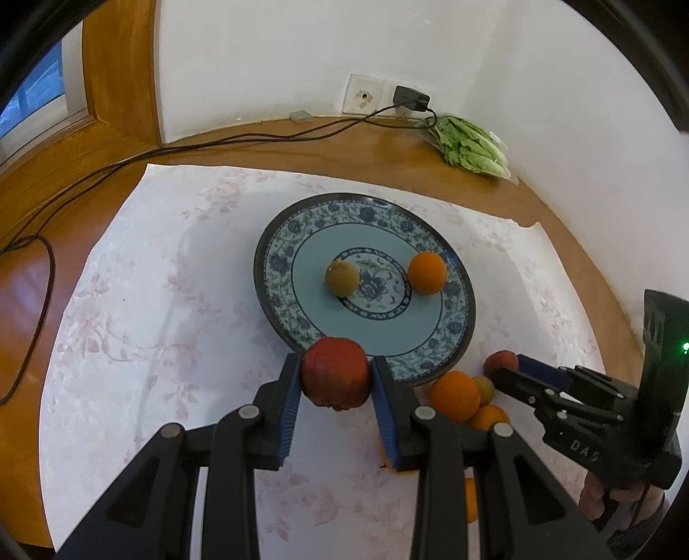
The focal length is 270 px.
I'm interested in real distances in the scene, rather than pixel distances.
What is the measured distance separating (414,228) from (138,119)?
381 mm

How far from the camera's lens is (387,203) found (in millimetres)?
241

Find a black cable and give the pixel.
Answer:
(181, 149)

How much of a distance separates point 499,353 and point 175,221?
294mm

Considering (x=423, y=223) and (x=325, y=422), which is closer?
(x=325, y=422)

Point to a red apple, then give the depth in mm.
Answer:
(336,373), 104 mm

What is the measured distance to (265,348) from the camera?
16.1 centimetres

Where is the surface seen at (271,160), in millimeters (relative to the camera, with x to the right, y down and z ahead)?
(-78, -169, 298)

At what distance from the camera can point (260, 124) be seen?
14.00 inches

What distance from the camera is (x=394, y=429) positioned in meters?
0.074

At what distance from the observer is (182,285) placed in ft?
0.559

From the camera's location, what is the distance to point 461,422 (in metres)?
0.145

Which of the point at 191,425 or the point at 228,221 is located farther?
the point at 228,221

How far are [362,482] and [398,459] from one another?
8.8 centimetres

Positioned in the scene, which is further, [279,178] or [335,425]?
[279,178]

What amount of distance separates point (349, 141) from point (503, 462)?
430 mm

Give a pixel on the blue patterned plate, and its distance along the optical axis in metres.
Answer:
(276,246), 0.192 metres

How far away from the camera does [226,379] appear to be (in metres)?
0.145

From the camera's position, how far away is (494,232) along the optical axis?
0.998 ft

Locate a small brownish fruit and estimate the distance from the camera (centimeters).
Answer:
(341,278), 17.7 centimeters

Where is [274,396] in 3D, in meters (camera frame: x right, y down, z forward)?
(-0.021, 0.036, 0.088)
